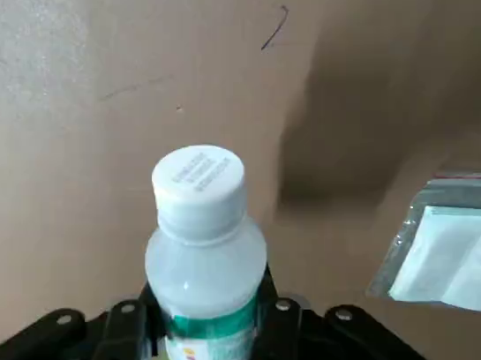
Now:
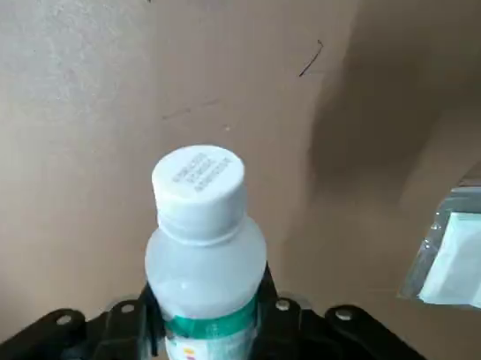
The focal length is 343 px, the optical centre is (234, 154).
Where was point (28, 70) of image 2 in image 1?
out of view
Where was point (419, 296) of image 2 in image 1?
[389, 293]
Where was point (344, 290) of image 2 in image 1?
[312, 288]
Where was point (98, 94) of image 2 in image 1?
[27, 68]
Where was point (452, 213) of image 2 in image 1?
[426, 207]
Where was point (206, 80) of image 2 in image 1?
[153, 53]
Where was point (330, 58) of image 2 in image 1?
[296, 29]
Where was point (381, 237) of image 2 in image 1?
[351, 233]
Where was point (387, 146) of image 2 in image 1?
[359, 132]
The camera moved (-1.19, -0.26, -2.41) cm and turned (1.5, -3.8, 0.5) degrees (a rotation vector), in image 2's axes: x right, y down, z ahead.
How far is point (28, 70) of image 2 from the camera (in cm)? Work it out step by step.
Same point in image 1: out of view, so can't triangulate
Depth by eye ≈ 20.0 cm
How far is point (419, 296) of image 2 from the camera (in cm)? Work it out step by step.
Same point in image 1: (389, 293)
Lens distortion: small
With the camera's turn undone = (389, 293) rotated by (-1.5, 3.8, -0.5) degrees = (421, 307)
Disparity in y = 307 - 296 = 11 px
Pixels from centre = 307 - 154 = 153 px
Depth = (focal length * move down - pixels from centre * move ahead) / disparity = (343 * (-0.26) - 153 * (-2.41)) / 11 = (-89.18 - (-368.73)) / 11 = 279.55 / 11 = 25.4 cm
